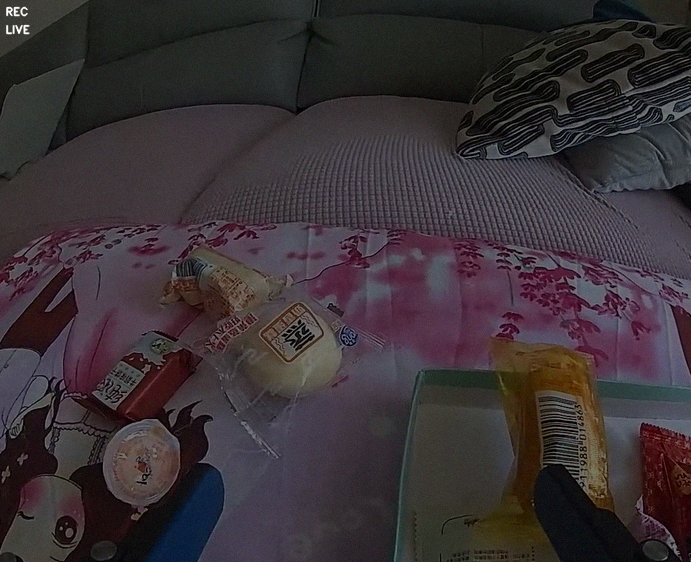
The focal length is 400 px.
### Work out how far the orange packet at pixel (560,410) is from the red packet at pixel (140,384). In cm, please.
roughly 23.1 centimeters

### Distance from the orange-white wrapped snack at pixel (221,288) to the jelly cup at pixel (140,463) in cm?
Roughly 12.3 centimeters in a straight line.

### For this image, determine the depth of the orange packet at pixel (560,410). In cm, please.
Roughly 14.5 centimeters from the viewpoint.

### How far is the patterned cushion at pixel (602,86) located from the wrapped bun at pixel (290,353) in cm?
Approximately 45.7 centimeters.

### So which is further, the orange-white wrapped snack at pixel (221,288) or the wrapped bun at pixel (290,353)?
That would be the orange-white wrapped snack.

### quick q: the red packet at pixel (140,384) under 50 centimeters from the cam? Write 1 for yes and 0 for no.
1

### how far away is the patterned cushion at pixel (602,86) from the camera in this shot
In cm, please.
The depth is 35.8 centimeters.

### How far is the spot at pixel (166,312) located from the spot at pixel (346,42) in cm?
Around 78.8 centimeters.

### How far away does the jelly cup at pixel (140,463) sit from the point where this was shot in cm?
17.6 centimeters.

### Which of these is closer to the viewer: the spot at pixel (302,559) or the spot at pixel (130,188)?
The closer one is the spot at pixel (302,559).

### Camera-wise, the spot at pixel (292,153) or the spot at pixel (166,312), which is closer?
The spot at pixel (166,312) is nearer the lens.

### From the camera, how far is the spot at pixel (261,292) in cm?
It's roughly 26.2 centimeters from the lens.

